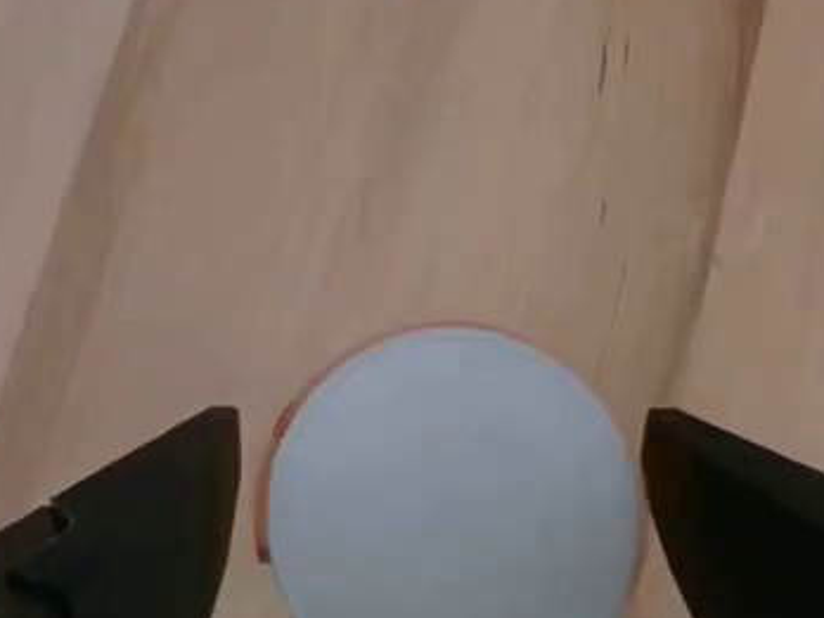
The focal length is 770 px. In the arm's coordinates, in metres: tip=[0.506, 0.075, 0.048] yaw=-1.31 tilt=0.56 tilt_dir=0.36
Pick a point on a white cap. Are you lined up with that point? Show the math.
White cap: pixel (451, 512)
Spot straight below the gripper: (454, 436)
Offset right in the picture ~ -0.002 m
Offset up in the picture ~ -0.010 m
Picture right, in the arm's axes = (cos(yaw), sin(yaw)) = (cos(-1.31), sin(-1.31)) = (0.258, -0.966)
Picture up, in the arm's axes = (-sin(yaw), cos(yaw)) = (0.966, 0.258)
Move = offset right * picture right + offset up * picture up = -0.002 * (0.258, -0.966) + (-0.010) * (0.966, 0.258) = (-0.010, -0.001) m
Target = tip + move = (0.506, 0.075) + (-0.010, -0.001) = (0.496, 0.074) m
Distance to move = sqrt((-0.010)**2 + (-0.001)**2) = 0.010 m
Lined up (within 0.02 m)? 0.010 < 0.02, so yes
